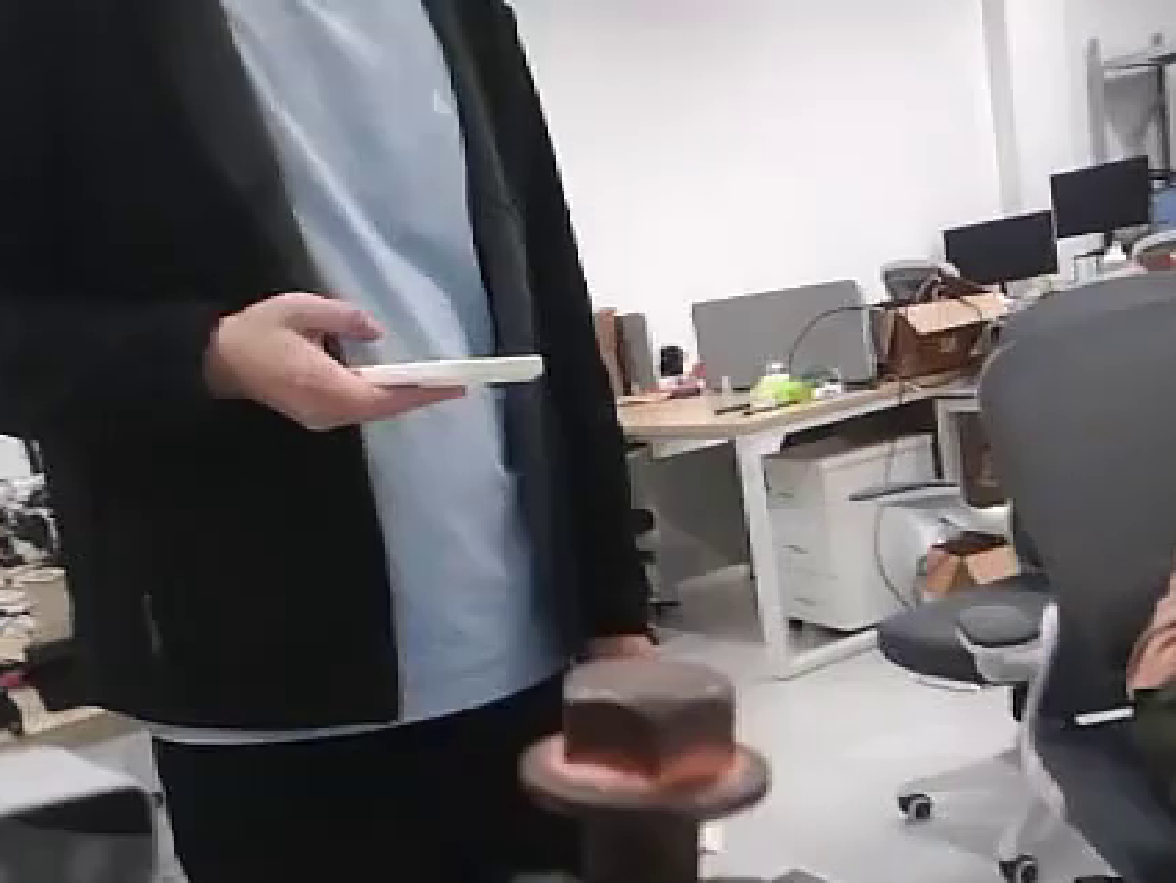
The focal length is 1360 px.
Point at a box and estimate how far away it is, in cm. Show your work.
Location: (925, 339)
Opposite edges: (939, 300), (949, 368)
Size in the image = sqrt((949 - 939)**2 + (368 - 300)**2) = 69 px
Real size ~ 18.3 cm
Distance from the camera = focal length * real size / size in the image = 1360 * 18.3 / 69 = 360.7 cm
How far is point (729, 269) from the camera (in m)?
4.86
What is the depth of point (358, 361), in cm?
95.6
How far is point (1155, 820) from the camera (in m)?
1.56
